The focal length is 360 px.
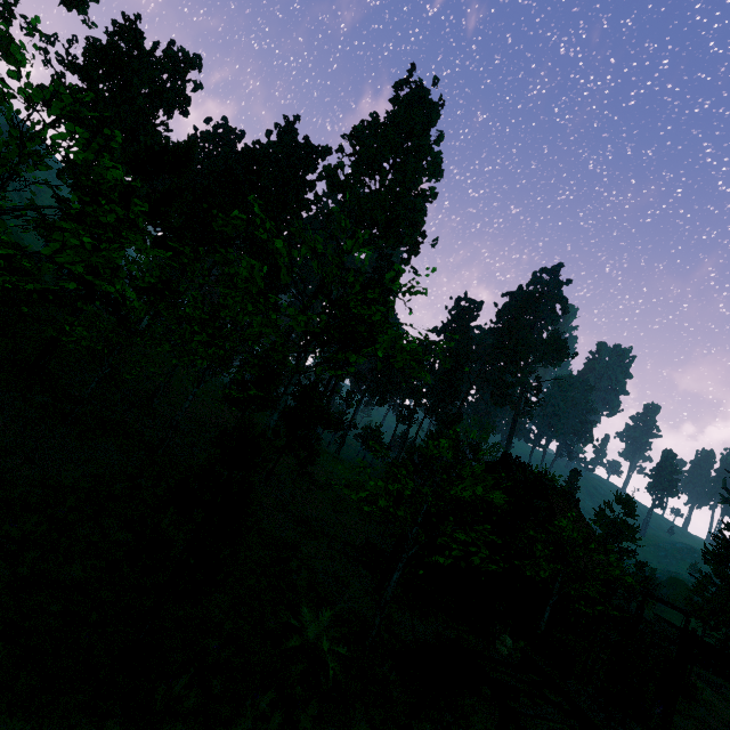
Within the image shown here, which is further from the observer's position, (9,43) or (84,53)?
(84,53)

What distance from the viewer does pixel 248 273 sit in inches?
611

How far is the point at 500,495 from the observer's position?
7.61m

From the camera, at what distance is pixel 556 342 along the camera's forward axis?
6931 cm

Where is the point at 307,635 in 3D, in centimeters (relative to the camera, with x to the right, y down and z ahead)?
(-110, 516, 695)

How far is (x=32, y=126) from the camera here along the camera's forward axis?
764 centimetres

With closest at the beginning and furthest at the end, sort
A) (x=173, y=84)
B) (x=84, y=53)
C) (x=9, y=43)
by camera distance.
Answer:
(x=9, y=43)
(x=84, y=53)
(x=173, y=84)

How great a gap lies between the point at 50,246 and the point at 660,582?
93.2 m

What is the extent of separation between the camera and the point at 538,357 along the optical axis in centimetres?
7125

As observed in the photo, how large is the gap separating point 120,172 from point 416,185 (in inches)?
2040

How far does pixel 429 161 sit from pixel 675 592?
82.3 metres

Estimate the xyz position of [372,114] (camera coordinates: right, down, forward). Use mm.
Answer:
(1037, -35026, 51062)

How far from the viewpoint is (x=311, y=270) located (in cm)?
7012

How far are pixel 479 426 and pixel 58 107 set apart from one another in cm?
7492

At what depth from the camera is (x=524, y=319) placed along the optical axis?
7044cm

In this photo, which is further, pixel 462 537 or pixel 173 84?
pixel 173 84

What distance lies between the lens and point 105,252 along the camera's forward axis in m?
6.57

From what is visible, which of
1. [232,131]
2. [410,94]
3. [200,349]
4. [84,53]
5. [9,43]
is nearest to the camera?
[9,43]

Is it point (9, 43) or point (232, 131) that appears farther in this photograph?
point (232, 131)

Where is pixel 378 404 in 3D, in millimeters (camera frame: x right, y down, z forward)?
(2318, 6954, 64500)

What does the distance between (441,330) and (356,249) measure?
175 feet

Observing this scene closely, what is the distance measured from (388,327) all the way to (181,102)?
4019 centimetres

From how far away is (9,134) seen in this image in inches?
225
